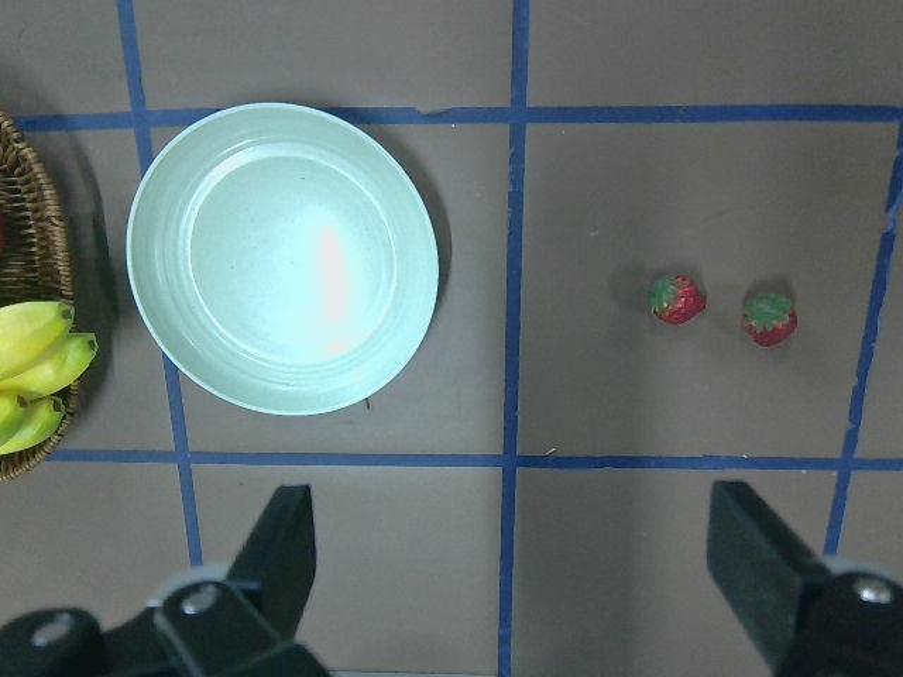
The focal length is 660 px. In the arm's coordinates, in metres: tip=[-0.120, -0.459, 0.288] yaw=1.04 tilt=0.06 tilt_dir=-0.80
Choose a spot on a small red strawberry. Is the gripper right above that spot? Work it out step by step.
Small red strawberry: pixel (675, 296)
Going straight down, the gripper lands at: (496, 281)
Offset right in the picture ≈ 0.110 m
Offset up in the picture ≈ -0.006 m
Picture right, in the arm's axes = (cos(yaw), sin(yaw)) = (cos(1.04), sin(1.04)) = (0.506, 0.862)
Picture up, in the arm's axes = (-sin(yaw), cos(yaw)) = (-0.862, 0.506)
Move = offset right * picture right + offset up * picture up = 0.110 * (0.506, 0.862) + (-0.006) * (-0.862, 0.506) = (0.061, 0.092) m
New position = tip + move = (-0.120, -0.459) + (0.061, 0.092) = (-0.059, -0.367) m
Length of the move = sqrt(0.061^2 + 0.092^2) = 0.110 m
Lined up (within 0.02 m)? 0.110 >= 0.02, so no
